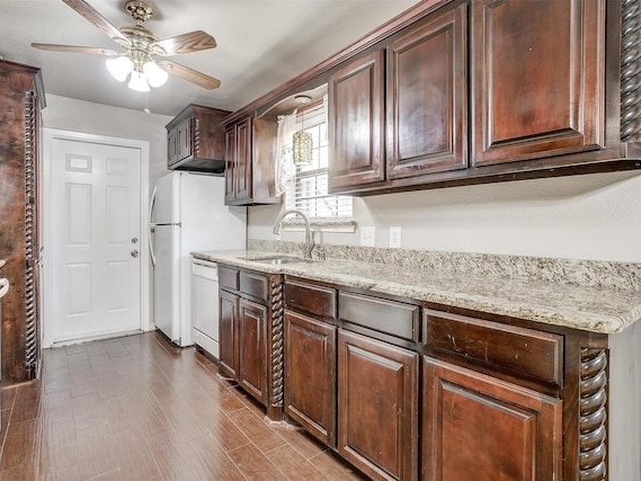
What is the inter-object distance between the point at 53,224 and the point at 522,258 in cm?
407

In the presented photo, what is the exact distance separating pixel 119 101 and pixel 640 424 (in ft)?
15.0

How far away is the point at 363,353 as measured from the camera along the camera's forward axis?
5.17 feet

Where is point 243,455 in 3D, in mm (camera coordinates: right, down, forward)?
(-387, 1090, 1840)

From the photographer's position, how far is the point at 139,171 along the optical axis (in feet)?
13.3

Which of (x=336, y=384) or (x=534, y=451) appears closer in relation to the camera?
(x=534, y=451)

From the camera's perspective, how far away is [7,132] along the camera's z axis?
2668mm

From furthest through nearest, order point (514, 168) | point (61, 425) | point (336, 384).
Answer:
point (61, 425), point (336, 384), point (514, 168)

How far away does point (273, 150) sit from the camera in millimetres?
3230

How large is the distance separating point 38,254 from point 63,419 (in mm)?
1363

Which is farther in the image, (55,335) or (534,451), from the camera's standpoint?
(55,335)

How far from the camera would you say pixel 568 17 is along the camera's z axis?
3.82 ft

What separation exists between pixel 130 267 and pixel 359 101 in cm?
327

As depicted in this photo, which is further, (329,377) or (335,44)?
(335,44)

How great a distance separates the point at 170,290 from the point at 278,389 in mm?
1902

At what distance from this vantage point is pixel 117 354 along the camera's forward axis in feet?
11.0

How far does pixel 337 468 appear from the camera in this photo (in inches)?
68.5

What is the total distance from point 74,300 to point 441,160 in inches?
152

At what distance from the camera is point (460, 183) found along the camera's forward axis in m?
1.74

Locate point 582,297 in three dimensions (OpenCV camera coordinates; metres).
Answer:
(0.87, 0.19, 1.18)

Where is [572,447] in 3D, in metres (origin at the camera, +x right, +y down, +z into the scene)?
(0.68, 0.56, 0.96)

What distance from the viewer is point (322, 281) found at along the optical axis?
178cm

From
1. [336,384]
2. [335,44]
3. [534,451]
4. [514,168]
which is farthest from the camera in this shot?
[335,44]
